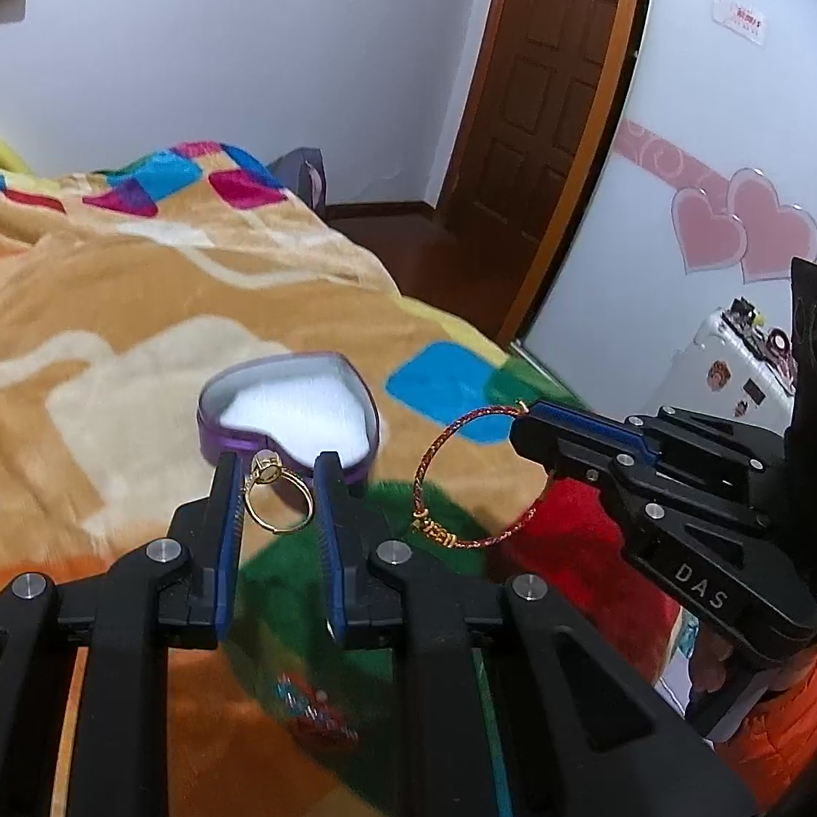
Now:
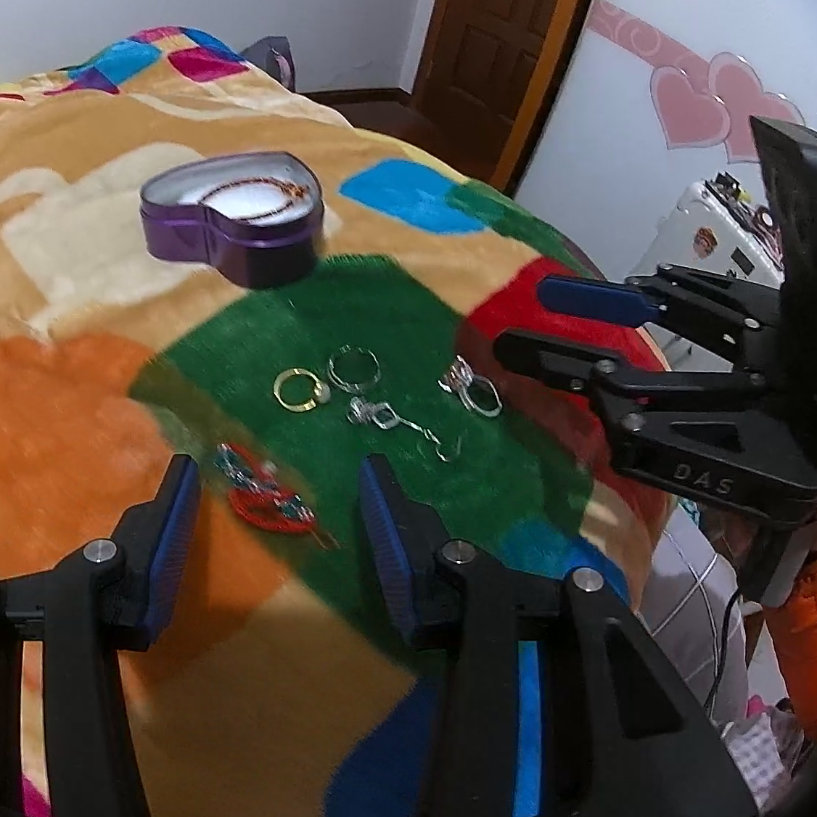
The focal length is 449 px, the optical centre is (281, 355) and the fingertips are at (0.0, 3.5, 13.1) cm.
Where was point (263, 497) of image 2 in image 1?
[318, 725]
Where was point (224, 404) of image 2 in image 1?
[282, 637]
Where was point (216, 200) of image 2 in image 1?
[272, 414]
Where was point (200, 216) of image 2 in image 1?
[261, 443]
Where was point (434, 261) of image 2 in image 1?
[475, 483]
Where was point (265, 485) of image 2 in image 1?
[319, 712]
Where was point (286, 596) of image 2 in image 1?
[333, 797]
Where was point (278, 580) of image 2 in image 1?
[326, 787]
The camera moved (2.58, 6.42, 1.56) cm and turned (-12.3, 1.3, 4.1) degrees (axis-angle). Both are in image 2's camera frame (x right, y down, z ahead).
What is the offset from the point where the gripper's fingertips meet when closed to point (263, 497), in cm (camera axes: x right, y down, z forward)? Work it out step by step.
Match in image 1: (318, 725)
Lens distortion: too large to triangulate
Depth by eye ~ 14.4 cm
Right of the camera = (x - centre x) * depth / focal length = (263 - 281) * 14.4 / 449 = -0.6 cm
Down from the camera = (y - centre y) * depth / focal length = (497 - 355) * 14.4 / 449 = 4.6 cm
From the fingertips = (right, down, depth) - fingertips = (-0.6, 4.6, 14.4) - (0.0, 3.5, 13.1) = (-0.6, 1.1, 1.3) cm
Between the fingers? maybe
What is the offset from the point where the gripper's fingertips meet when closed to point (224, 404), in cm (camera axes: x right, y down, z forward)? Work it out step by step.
Match in image 1: (282, 637)
Lens distortion: too large to triangulate
Depth by eye ~ 17.2 cm
Right of the camera = (x - centre x) * depth / focal length = (224 - 281) * 17.2 / 449 = -2.2 cm
Down from the camera = (y - centre y) * depth / focal length = (404 - 355) * 17.2 / 449 = 1.9 cm
From the fingertips = (right, down, depth) - fingertips = (-2.2, 1.9, 17.2) - (0.0, 3.5, 13.1) = (-2.2, -1.6, 4.1) cm
Between the fingers? no
